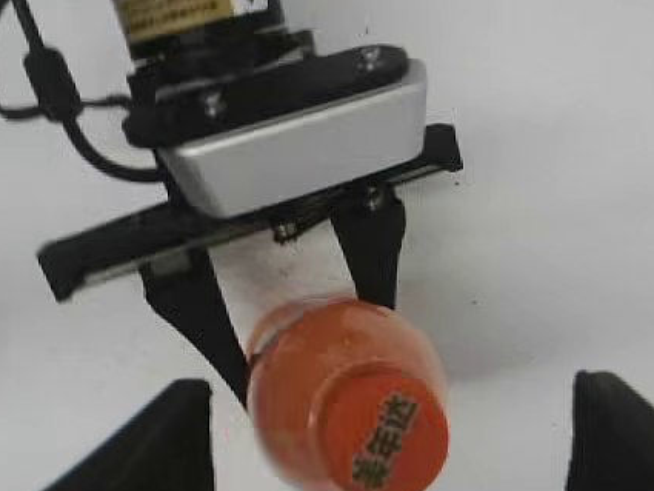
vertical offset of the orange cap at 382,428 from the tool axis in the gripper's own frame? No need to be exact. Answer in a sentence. The up/down move of the end effector in its own frame that lines it up with the orange cap at 382,428 is 1 inch down.
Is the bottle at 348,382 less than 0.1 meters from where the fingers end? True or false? true
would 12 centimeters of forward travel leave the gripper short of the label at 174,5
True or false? true
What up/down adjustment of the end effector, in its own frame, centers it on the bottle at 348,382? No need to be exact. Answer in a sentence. In the gripper frame, the vertical correction needed to align with the bottle at 348,382 is 1 inch down.
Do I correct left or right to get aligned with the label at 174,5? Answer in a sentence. In this image, the label at 174,5 sits on the gripper's left.
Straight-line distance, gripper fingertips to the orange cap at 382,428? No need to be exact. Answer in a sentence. The orange cap at 382,428 lies roughly 2 inches from the fingertips.
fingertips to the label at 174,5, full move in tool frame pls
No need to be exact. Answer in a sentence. The hand-frame displacement from the fingertips to the label at 174,5 is 3 inches to the left, 2 inches up and 6 inches forward.
